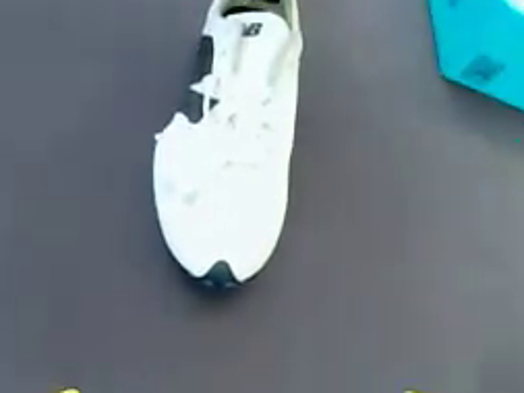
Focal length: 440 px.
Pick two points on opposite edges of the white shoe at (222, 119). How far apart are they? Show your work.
Actual size ≈ 9.0 cm
Edge pixels: (176, 115), (292, 126)
Size in the image = √((292 - 176)² + (126 - 115)²) = 117 px
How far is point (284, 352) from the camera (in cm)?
34.0
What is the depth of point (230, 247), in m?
0.300
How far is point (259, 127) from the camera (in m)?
0.306
